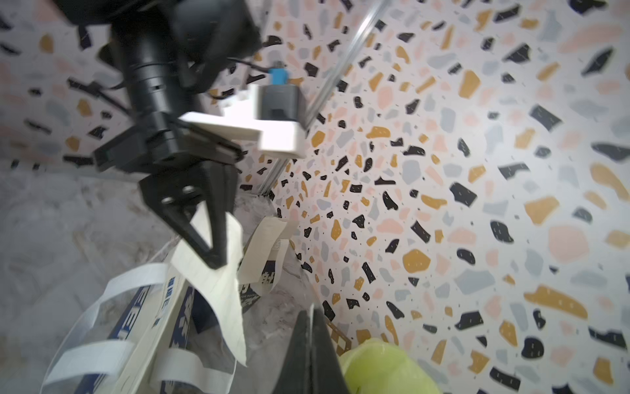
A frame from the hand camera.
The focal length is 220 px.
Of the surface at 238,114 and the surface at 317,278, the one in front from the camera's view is the surface at 238,114.
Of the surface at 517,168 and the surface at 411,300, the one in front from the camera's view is the surface at 517,168.
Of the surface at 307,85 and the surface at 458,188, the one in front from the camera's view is the surface at 458,188.
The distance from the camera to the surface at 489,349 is 0.447 m.
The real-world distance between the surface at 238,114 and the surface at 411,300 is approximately 0.583 m.
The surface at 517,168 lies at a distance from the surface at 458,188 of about 0.106 m.
